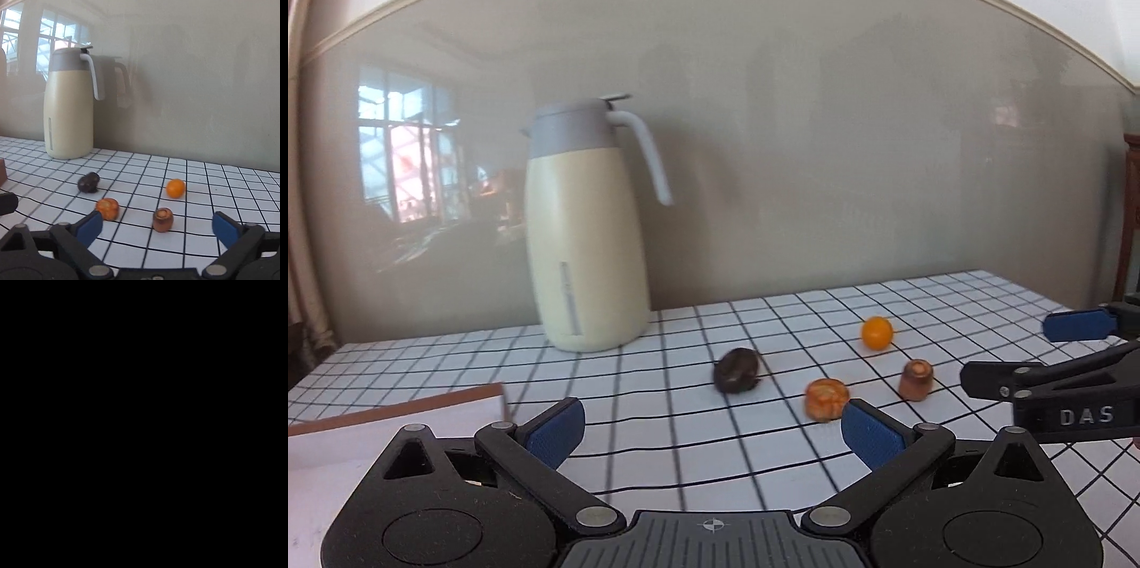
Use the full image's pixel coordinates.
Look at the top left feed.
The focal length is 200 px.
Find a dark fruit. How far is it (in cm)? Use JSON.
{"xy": [88, 182], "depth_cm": 32.4}
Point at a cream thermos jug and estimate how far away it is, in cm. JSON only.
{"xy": [70, 105], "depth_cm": 40.5}
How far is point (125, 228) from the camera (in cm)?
26.6
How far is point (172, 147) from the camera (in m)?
0.545
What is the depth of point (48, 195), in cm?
31.0
